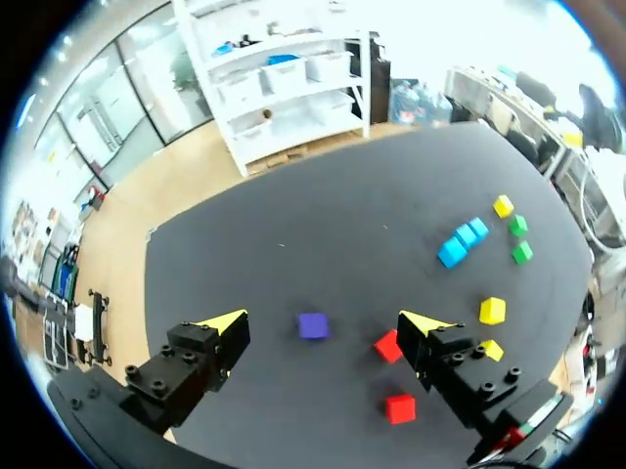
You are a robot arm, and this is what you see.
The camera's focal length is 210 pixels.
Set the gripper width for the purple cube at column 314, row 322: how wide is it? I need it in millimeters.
34
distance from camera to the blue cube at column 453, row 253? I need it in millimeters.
258
